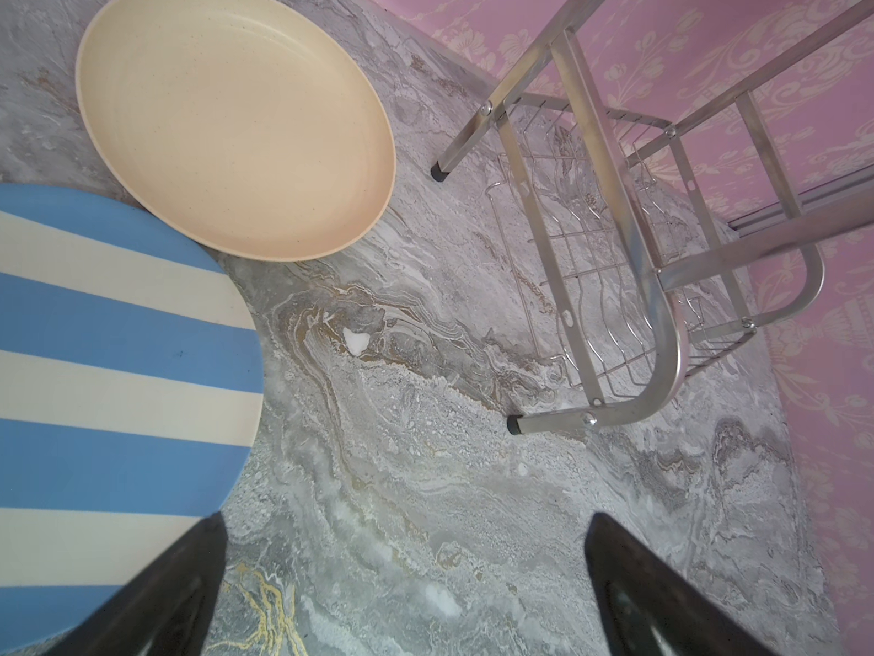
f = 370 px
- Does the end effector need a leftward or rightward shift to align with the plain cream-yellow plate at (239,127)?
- Left.
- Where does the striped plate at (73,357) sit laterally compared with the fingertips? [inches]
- 6.7 inches left.
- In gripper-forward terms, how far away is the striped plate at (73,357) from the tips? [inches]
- 4.1 inches.
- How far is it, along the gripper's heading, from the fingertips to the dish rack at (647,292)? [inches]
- 5.1 inches.
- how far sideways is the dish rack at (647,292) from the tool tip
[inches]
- 5.4 inches right.
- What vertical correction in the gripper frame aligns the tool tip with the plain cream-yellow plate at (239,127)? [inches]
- 3.3 inches up.
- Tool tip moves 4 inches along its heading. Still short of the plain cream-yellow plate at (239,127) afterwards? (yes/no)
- Yes.
